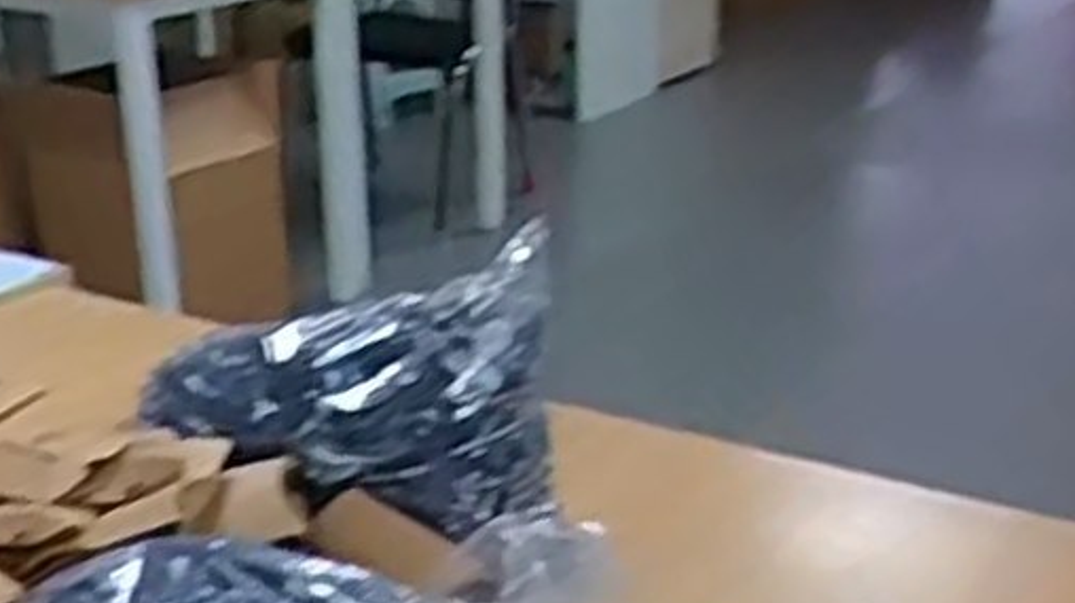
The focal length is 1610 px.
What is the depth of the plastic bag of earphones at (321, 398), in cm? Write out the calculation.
Opposite edges: (137, 417), (549, 271)
True size ≈ 23.1 cm
Size in the image = sqrt((549 - 137)^2 + (417 - 271)^2) = 437 px
Distance = focal length * true size / size in the image = 1610 * 23.1 / 437 = 85.1 cm
